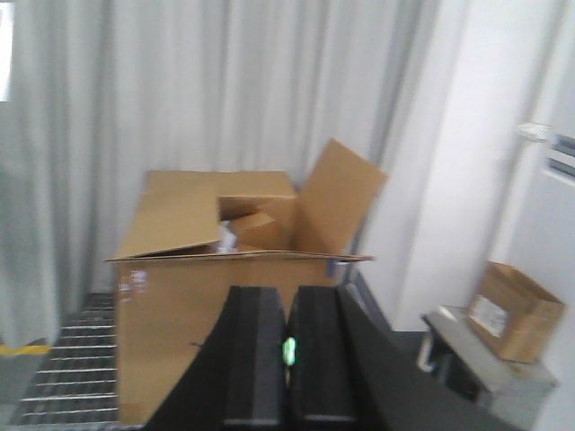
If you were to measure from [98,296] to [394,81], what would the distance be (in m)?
1.295

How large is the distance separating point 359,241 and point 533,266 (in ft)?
1.923

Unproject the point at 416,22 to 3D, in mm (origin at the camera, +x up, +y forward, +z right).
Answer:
(554, 1387, 403)

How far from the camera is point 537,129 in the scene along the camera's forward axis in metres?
1.329

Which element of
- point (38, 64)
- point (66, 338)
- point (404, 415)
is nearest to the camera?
point (404, 415)

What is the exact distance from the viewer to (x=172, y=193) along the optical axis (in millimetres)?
1323

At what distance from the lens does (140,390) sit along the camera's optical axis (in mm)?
1079

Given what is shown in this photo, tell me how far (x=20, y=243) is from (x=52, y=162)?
0.314 m

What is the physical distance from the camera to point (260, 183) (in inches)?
59.88

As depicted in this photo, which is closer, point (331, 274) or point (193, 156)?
point (331, 274)

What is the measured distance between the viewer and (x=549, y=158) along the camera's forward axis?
128.7 centimetres

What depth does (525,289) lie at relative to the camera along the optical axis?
4.055 ft

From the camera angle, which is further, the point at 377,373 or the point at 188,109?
the point at 188,109

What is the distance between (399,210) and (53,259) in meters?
1.205

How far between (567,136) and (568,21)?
0.328 m

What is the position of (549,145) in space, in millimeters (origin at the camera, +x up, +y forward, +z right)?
(163, 1291, 756)

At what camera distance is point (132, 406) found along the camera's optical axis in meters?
1.092

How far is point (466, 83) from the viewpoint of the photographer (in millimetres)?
1413

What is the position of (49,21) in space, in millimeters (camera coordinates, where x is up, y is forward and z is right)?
(515, 1287, -677)

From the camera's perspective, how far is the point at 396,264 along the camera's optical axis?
1.711 metres

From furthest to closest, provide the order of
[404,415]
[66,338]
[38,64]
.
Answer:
1. [66,338]
2. [38,64]
3. [404,415]

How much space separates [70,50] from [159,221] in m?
0.624
